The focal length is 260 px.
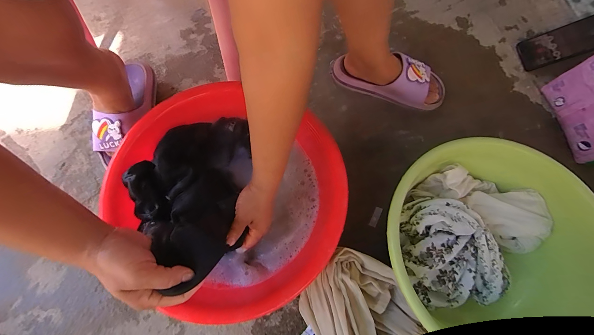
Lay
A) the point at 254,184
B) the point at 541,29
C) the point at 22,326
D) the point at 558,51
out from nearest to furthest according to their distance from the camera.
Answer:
the point at 254,184, the point at 22,326, the point at 558,51, the point at 541,29

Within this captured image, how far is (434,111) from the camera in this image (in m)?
0.57

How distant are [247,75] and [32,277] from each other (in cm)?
54.9

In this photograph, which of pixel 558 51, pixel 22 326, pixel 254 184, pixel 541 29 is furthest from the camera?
pixel 541 29

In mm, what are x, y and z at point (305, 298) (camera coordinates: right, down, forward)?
(15, 221, 435)

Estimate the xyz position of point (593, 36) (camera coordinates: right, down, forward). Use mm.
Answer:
(636, -282, 552)

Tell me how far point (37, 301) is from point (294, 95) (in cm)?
58.3

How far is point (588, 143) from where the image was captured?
0.49 metres

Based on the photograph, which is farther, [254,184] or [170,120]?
[170,120]

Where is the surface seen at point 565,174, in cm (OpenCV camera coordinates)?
(42.1, 1.1, 40.3)

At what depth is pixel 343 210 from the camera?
15.32 inches

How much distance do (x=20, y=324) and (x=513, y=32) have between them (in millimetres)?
1182

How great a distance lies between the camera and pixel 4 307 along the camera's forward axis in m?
0.45

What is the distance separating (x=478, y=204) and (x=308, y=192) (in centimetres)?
30.2

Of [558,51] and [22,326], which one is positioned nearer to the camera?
[22,326]

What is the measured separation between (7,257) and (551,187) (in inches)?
37.91

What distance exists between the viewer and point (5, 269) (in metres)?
0.47

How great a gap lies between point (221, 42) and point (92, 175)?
376 millimetres

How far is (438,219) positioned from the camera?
0.42 meters

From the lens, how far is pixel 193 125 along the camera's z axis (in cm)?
45.7

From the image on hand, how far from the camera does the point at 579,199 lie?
398 millimetres

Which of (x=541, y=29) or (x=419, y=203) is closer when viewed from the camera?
(x=419, y=203)

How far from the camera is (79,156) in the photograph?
53.4cm
